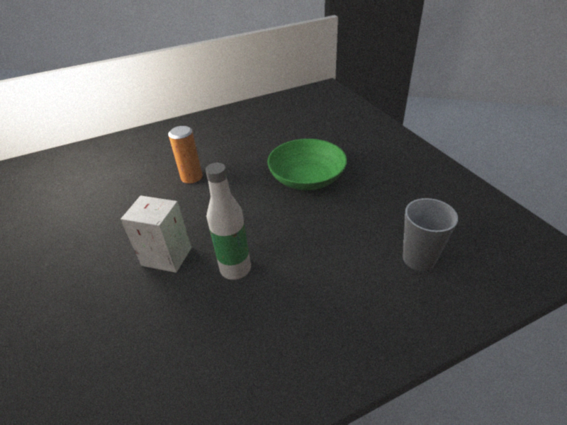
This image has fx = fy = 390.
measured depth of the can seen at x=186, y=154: 35 in.
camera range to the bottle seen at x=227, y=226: 25 in.
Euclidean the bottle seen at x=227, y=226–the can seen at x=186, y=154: 13 in.
